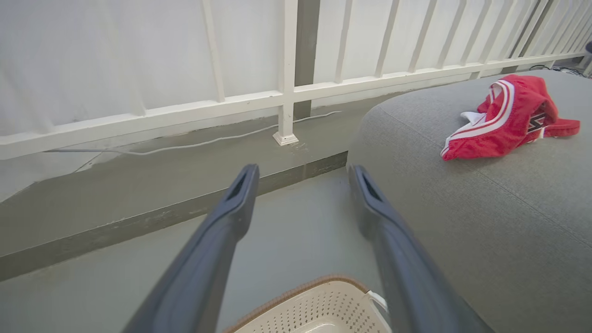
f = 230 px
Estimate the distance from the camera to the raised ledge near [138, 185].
approximately 61.8 cm
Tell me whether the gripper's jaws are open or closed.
The gripper's jaws are open, with a wide gap between them.
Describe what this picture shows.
A two-fingered gripper points toward a grey floor with a light-coloured basket at the bottom, a grey upholstered surface holding a crumpled red and white cloth item on the right, and a white railing along a ledge behind.
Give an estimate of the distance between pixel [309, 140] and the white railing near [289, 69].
approximately 26.8 cm
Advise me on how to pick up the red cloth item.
Pinch a raised fold of the soft fabric from above and lift it gently, since it has no rigid shape to grip.
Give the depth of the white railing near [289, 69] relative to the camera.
approximately 65.9 cm
